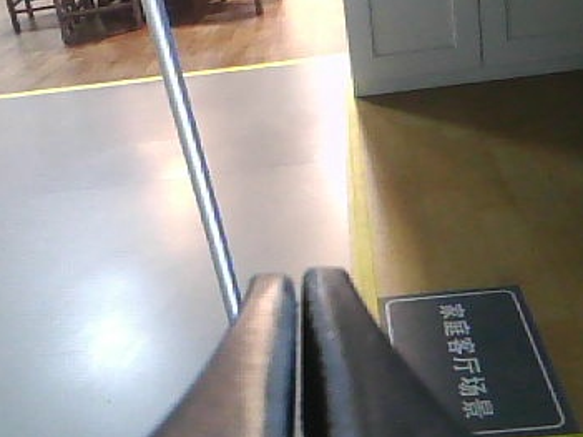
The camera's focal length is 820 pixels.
(1) Which of the spot at pixel (442, 117) and the spot at pixel (494, 231) is the camera farther from?
(a) the spot at pixel (442, 117)
(b) the spot at pixel (494, 231)
Solution: (a) the spot at pixel (442, 117)
(2) Which is nearer in depth, the spot at pixel (151, 263) or the spot at pixel (440, 284)?
(a) the spot at pixel (151, 263)
(b) the spot at pixel (440, 284)
Solution: (b) the spot at pixel (440, 284)
(3) Depth-wise, which is further back, the spot at pixel (376, 70) or the spot at pixel (346, 203)?
(a) the spot at pixel (346, 203)
(b) the spot at pixel (376, 70)
Solution: (b) the spot at pixel (376, 70)
